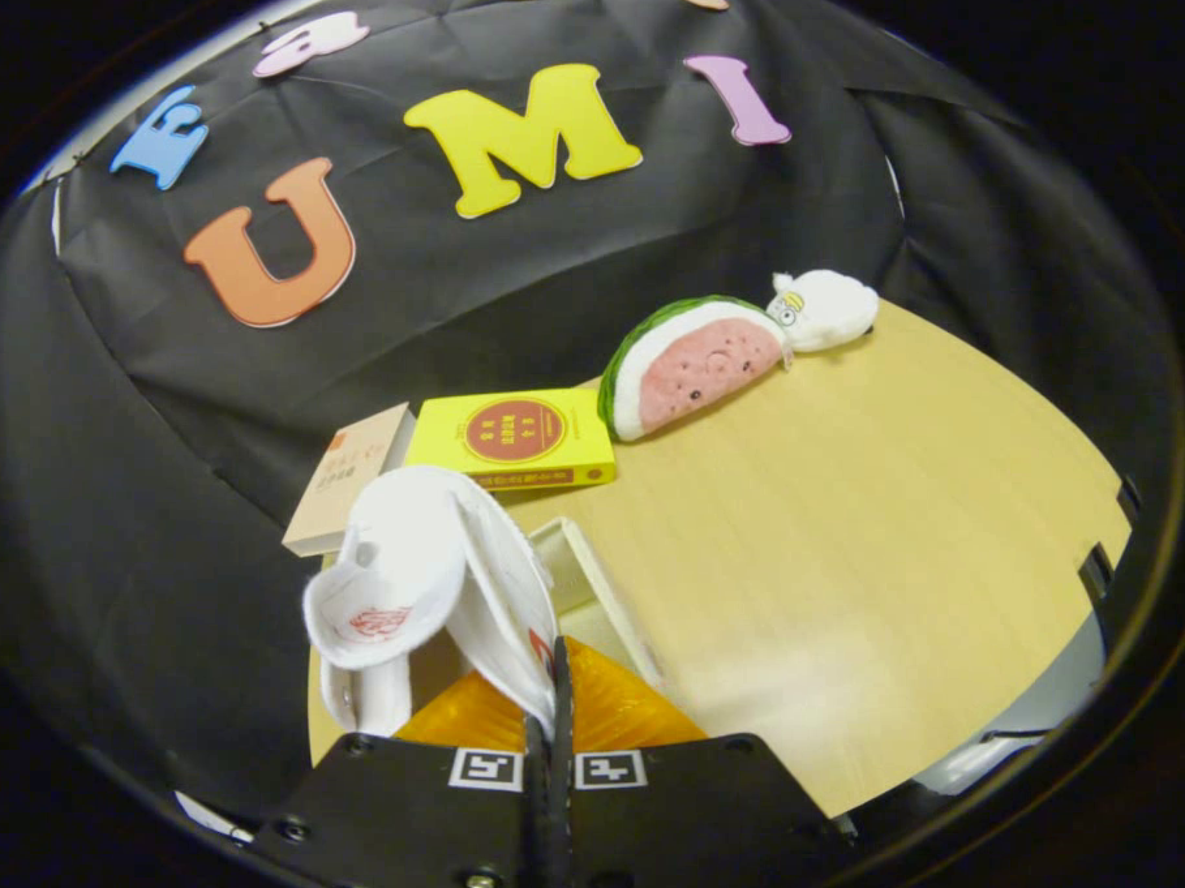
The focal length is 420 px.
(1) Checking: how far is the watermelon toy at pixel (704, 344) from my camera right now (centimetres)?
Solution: 50.8 centimetres
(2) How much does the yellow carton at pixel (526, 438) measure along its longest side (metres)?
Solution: 0.261 metres
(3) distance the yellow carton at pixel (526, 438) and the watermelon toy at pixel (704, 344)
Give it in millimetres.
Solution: 272 millimetres
